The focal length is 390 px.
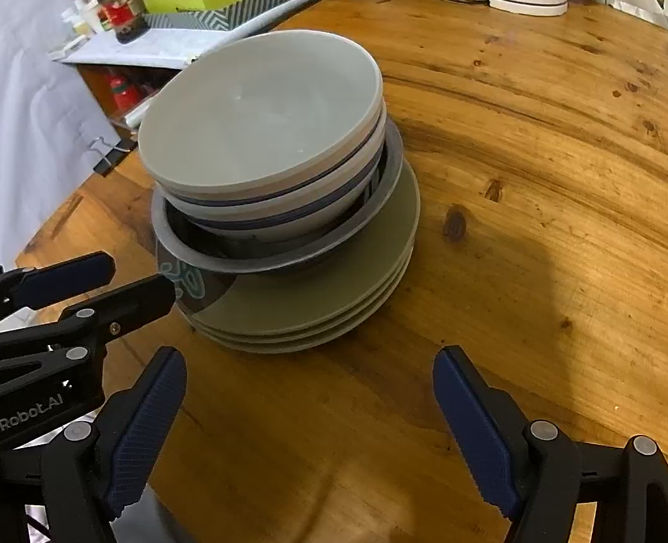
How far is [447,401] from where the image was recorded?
4.13 inches

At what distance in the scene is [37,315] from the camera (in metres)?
0.242

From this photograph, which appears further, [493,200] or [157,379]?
[493,200]

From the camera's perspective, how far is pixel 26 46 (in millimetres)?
651

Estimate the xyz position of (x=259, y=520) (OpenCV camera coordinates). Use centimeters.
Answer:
(-3.2, 11.6, 15.0)

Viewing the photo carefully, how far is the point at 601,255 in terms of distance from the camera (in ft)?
0.617

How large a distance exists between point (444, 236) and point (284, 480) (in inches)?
6.08

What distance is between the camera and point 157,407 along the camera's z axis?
87 millimetres

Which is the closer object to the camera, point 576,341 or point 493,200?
point 576,341

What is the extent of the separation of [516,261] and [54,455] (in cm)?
21.6

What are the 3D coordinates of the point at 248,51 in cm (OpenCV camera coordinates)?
(-4.4, -11.7, 17.7)

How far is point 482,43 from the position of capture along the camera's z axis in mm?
328

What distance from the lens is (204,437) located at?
17.6 centimetres

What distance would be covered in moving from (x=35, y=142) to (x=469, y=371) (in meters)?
1.209

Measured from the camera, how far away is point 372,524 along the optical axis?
0.142 meters

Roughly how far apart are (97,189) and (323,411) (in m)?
0.295

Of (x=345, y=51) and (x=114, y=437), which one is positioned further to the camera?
(x=345, y=51)

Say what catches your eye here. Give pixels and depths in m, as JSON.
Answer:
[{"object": "grey-rimmed dark bowl", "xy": [283, 255], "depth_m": 0.148}]
